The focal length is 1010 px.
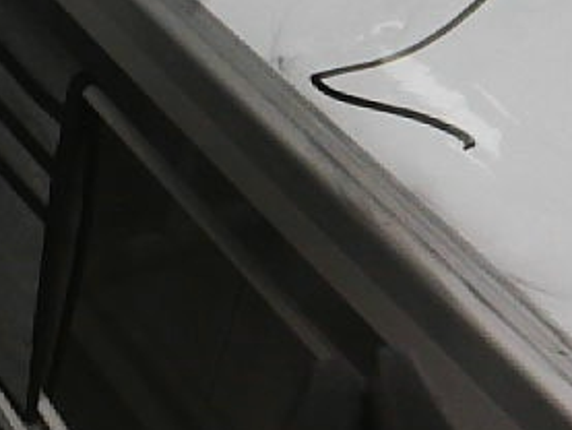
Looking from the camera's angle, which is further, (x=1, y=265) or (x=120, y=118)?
(x=1, y=265)

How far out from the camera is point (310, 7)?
1.286ft

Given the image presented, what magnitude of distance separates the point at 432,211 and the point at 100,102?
270 millimetres

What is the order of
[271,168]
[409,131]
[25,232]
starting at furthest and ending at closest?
[25,232] → [271,168] → [409,131]

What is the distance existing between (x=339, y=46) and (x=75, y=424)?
43.2 centimetres

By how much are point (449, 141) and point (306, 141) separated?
55mm

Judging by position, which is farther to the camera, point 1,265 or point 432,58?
point 1,265

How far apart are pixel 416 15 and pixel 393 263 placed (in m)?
0.094

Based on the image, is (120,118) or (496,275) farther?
(120,118)

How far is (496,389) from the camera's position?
312 millimetres

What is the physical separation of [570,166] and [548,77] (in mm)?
33

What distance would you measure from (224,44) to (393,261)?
0.125 m

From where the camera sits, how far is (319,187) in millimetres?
362

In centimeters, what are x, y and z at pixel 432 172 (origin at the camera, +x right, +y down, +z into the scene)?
(5.0, -1.4, 34.4)

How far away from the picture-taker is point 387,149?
0.355 metres

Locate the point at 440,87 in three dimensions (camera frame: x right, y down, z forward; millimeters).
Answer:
(54, -45, 351)

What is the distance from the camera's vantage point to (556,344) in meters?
0.301

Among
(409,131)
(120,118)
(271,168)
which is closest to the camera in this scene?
(409,131)

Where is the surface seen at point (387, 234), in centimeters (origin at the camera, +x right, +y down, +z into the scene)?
(3.4, 0.7, 33.9)

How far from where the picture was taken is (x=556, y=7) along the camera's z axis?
333 mm

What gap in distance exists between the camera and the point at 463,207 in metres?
0.333

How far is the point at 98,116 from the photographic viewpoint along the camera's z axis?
1.878 ft

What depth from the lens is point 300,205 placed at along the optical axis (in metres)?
0.381
